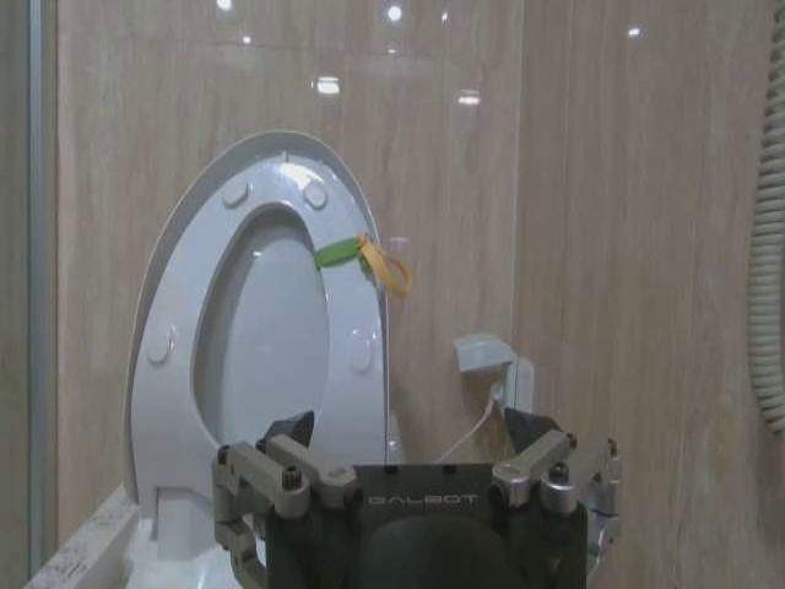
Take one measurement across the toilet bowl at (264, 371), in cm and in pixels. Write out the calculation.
Actual span ≈ 38.5 cm
Edges: (133, 340), (387, 401)
Apparent span = √((387 - 133)² + (401 - 340)²) = 261 px
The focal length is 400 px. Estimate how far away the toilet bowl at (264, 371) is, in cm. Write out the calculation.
Distance = focal length × actual span / apparent span = 400 × 38.5 / 261 = 59.0 cm
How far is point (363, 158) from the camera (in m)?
0.909
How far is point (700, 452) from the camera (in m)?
0.368
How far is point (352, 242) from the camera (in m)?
0.612
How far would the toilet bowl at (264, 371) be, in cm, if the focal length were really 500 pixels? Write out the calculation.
Distance = focal length × actual span / apparent span = 500 × 38.5 / 261 = 73.8 cm
